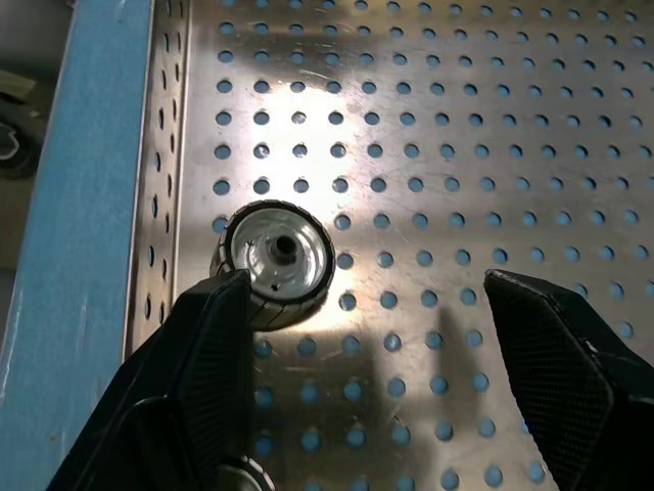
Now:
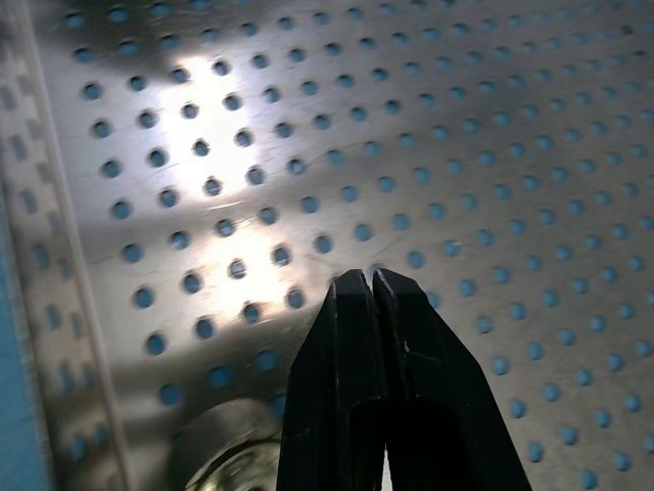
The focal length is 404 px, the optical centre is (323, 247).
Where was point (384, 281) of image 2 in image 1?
on the gripper
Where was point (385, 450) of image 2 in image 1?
on the gripper
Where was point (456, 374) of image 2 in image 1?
on the gripper
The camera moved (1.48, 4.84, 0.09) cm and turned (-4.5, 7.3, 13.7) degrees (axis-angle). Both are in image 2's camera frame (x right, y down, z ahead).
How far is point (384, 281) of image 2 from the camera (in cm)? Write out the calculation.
Same point in image 1: it moves with the camera, so can't triangulate
Depth ≈ 9.5 cm
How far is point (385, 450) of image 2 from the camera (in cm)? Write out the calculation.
Same point in image 1: it moves with the camera, so can't triangulate
Depth ≈ 6.6 cm
